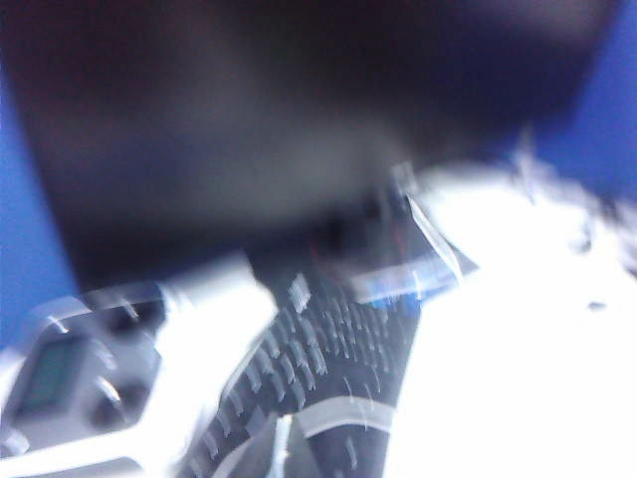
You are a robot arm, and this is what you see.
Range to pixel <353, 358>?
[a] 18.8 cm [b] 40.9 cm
[b]
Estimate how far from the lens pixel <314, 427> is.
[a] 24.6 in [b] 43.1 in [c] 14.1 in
[c]
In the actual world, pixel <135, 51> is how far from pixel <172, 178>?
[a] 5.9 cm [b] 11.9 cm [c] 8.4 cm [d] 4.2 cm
[c]
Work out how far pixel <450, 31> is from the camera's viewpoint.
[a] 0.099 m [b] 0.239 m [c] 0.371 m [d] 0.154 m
[c]
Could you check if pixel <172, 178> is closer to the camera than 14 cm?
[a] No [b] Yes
[a]
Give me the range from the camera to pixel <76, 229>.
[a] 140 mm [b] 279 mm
[b]
